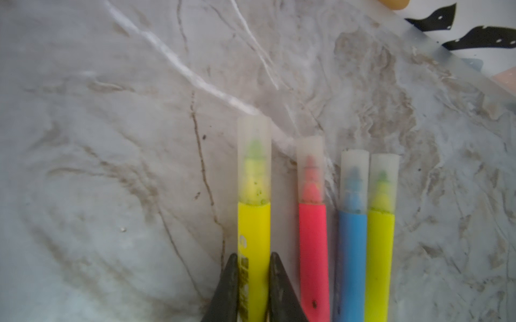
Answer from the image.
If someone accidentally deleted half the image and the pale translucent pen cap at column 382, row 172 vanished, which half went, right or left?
right
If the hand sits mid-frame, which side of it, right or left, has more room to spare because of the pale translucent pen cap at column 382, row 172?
left
